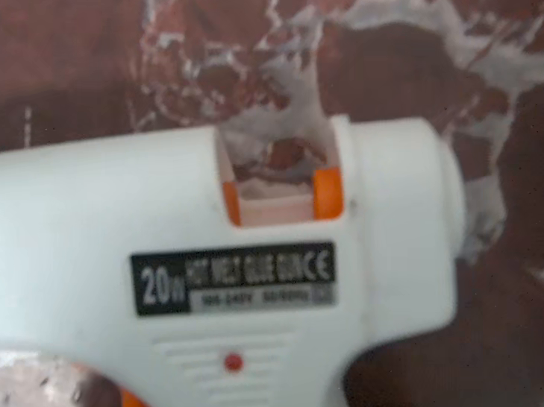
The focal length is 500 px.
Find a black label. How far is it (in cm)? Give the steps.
Location: (286, 276)
Edges: (134, 285), (335, 273)
Apparent size = sqrt((335 - 134)^2 + (285 - 273)^2) = 201 px
Real size: about 2.9 cm
Depth = focal length * real size / apparent size = 500 * 2.9 / 201 = 7.2 cm
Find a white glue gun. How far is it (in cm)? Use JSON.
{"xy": [102, 254], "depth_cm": 7.2}
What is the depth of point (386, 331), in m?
0.072
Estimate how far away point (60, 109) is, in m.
0.093
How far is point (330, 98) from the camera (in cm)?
8.8
